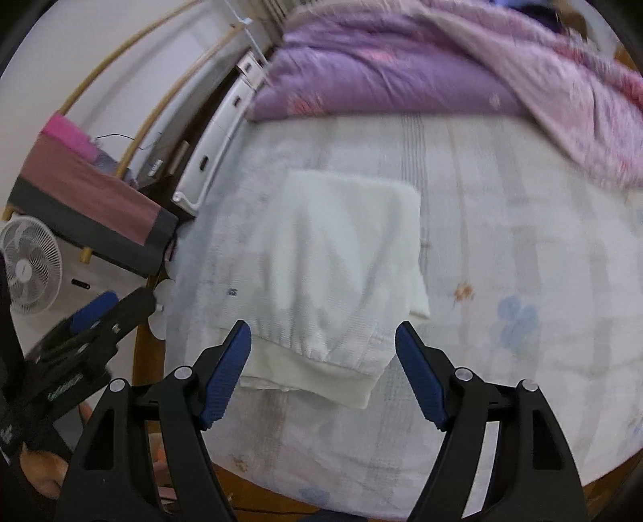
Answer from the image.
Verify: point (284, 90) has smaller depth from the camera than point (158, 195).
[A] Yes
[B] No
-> [A] Yes
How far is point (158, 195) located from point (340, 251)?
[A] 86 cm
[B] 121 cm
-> [B] 121 cm
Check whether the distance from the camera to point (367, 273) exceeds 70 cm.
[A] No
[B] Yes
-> [A] No
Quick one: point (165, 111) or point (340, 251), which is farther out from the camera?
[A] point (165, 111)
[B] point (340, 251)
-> [A] point (165, 111)
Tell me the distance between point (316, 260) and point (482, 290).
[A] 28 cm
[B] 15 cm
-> [A] 28 cm
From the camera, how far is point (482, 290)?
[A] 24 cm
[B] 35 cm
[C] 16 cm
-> [B] 35 cm
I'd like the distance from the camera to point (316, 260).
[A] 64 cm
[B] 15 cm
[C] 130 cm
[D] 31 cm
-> [D] 31 cm
